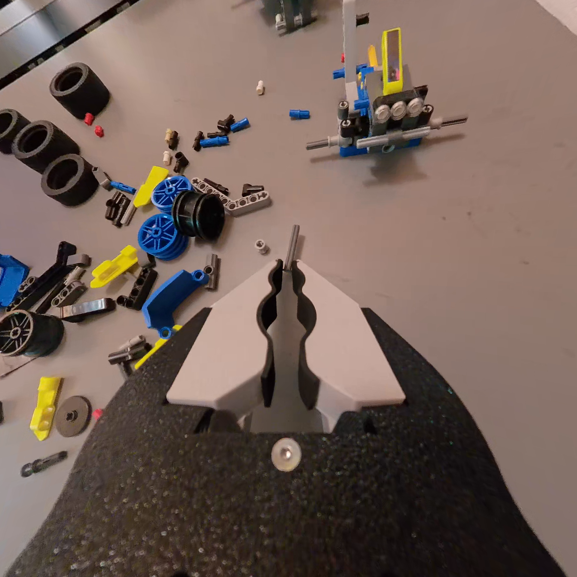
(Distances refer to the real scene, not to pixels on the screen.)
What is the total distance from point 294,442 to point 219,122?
232mm

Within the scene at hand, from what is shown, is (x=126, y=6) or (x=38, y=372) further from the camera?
(x=126, y=6)

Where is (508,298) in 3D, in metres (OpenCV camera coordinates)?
(0.122, 0.005, 0.134)

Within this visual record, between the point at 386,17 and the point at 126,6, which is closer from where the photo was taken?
the point at 386,17

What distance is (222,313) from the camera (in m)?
0.094

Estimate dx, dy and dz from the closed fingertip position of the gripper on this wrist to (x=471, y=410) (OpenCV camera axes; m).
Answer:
(0.093, 0.076, -0.030)

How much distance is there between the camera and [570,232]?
0.137 metres

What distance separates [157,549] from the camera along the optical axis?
3.9cm

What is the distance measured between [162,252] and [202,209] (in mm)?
42

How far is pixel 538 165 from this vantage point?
5.93 inches

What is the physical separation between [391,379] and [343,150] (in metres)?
0.161

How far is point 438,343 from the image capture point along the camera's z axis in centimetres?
13.4

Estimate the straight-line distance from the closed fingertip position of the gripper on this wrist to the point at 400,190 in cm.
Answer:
9.2

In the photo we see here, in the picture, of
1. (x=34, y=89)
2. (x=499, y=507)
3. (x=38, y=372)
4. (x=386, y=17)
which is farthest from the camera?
(x=34, y=89)

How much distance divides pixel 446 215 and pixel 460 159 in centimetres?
4.3

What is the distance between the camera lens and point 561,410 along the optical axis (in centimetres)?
11.6

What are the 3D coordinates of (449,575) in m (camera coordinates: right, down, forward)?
(0.024, 0.043, 0.037)

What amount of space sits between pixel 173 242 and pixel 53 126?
0.554 ft

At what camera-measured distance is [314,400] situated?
0.074m

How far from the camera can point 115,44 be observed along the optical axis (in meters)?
0.267

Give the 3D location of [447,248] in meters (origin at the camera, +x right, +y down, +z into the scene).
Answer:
(0.096, -0.024, 0.147)

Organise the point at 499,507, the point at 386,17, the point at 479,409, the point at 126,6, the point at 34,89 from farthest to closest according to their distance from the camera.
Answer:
the point at 126,6 > the point at 34,89 > the point at 386,17 > the point at 479,409 > the point at 499,507

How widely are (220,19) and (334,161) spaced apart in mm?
219

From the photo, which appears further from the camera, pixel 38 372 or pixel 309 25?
pixel 309 25

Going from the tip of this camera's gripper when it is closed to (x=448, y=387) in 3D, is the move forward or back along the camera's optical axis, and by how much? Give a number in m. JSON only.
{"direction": "back", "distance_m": 0.085}

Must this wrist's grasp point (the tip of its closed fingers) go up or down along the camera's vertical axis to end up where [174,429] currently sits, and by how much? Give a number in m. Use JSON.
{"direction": "down", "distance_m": 0.048}

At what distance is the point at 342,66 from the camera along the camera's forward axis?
202mm
